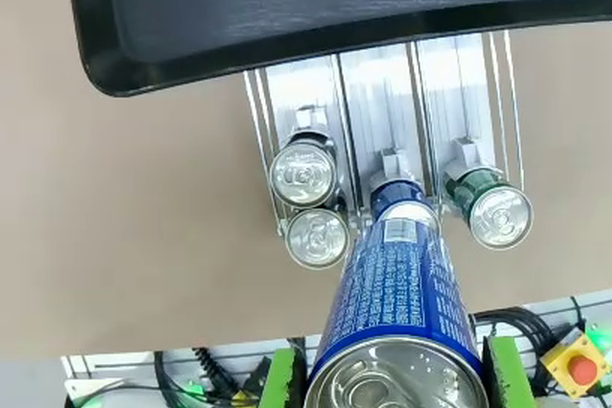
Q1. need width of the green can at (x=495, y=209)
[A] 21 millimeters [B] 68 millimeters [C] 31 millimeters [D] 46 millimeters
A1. D

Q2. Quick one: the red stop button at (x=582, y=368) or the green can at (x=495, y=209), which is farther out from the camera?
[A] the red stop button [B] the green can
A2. A

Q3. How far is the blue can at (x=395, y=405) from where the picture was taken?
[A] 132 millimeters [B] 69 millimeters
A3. A

